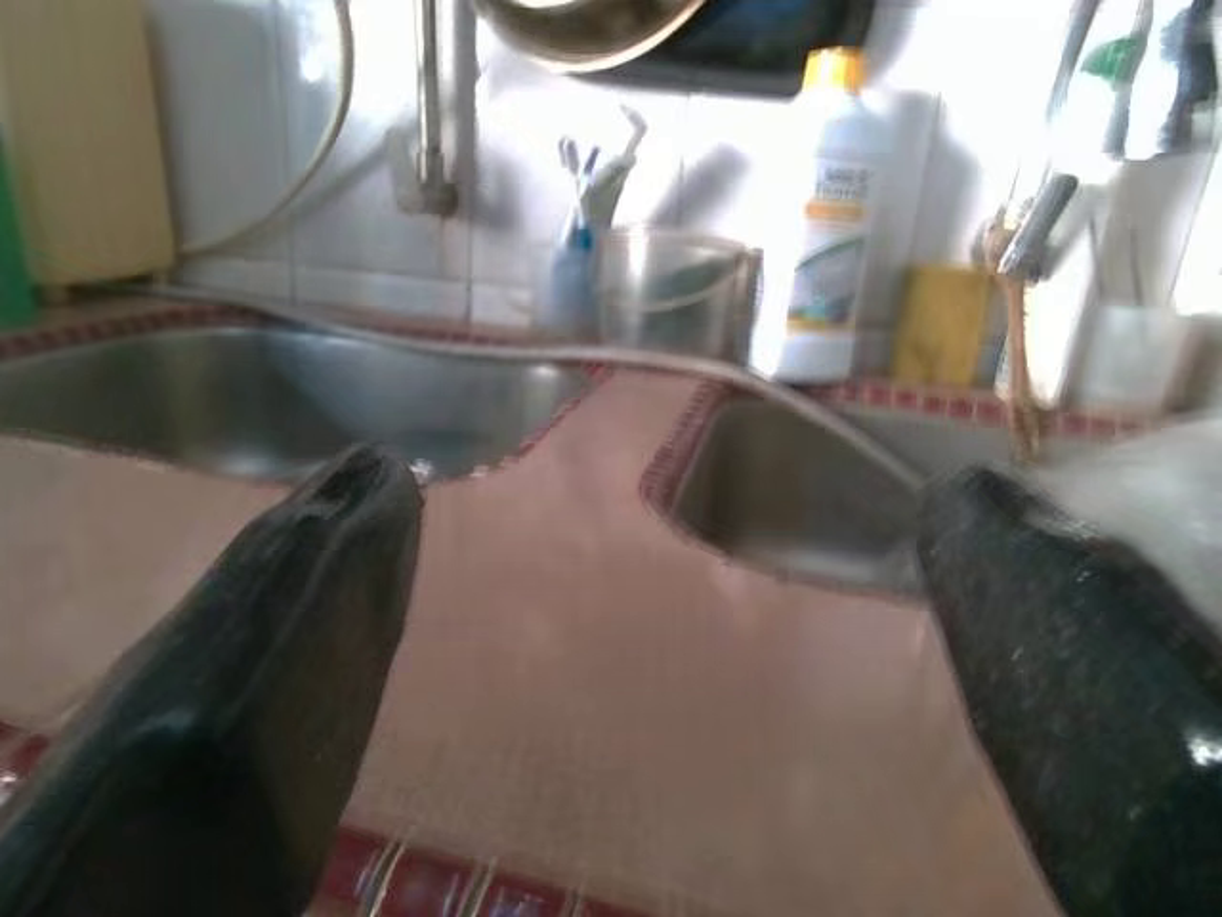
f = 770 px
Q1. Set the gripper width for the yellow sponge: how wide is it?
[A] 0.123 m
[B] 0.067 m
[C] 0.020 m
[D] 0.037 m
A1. [B]

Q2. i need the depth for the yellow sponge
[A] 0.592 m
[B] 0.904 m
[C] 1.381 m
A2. [A]

